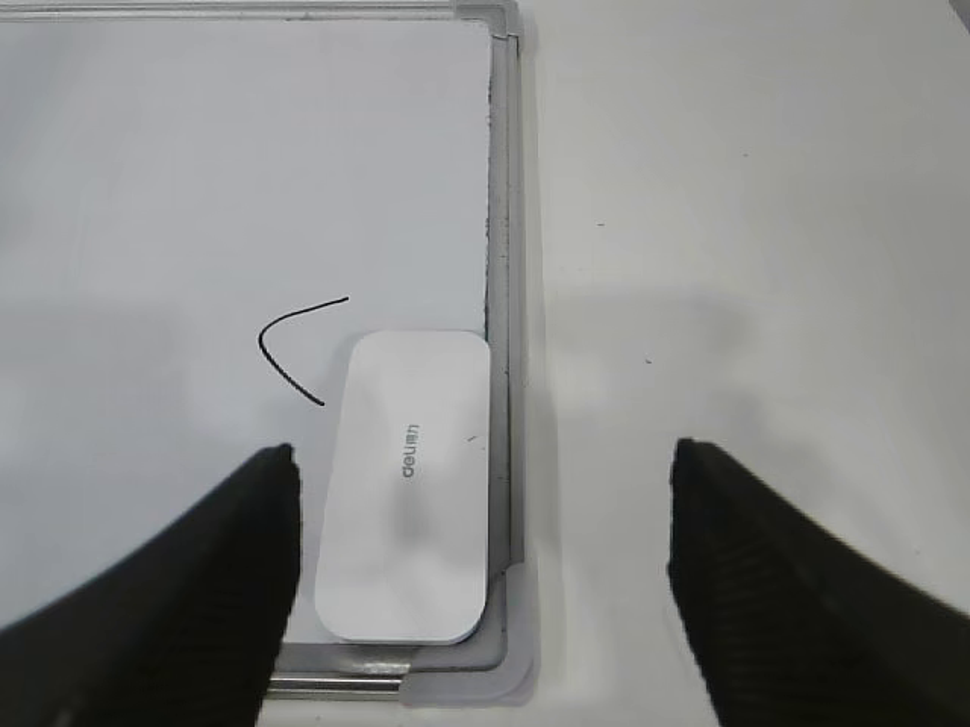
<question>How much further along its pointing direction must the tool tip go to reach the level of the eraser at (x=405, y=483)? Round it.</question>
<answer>13 centimetres</answer>
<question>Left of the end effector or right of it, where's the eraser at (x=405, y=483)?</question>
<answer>left</answer>
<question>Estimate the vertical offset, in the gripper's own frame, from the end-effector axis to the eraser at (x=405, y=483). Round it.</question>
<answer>9 centimetres down</answer>
